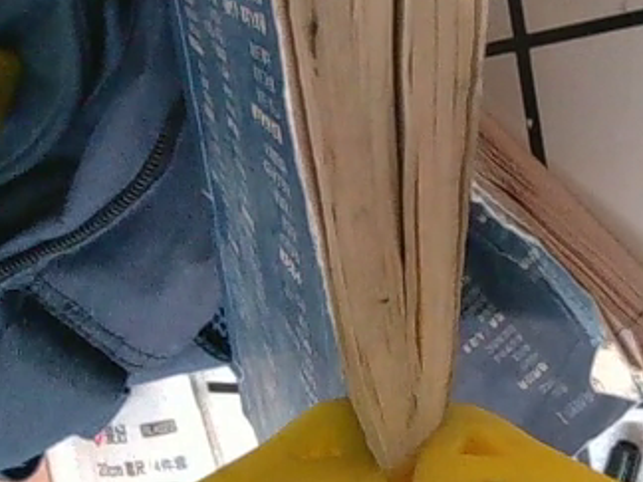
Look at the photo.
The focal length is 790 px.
- camera to the point at (370, 46) distance pls
[centimetres] Number only.
= 6.5
- camera to the point at (385, 244) distance pls
[centimetres] Number only.
= 7.1
- camera to the point at (640, 4) distance pls
[centimetres] Number only.
= 18.9
- camera to the point at (528, 135) distance pls
[centimetres] Number only.
= 21.2
- camera to the point at (503, 74) distance pls
[centimetres] Number only.
= 21.3
- camera to the point at (572, 58) distance pls
[centimetres] Number only.
= 20.1
